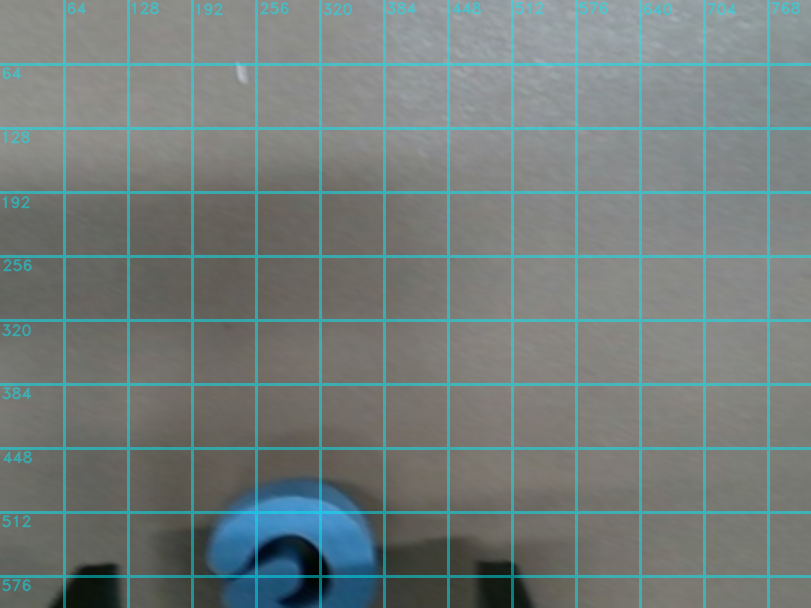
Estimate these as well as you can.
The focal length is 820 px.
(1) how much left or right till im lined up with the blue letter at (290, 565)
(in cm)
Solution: left 0.1 cm
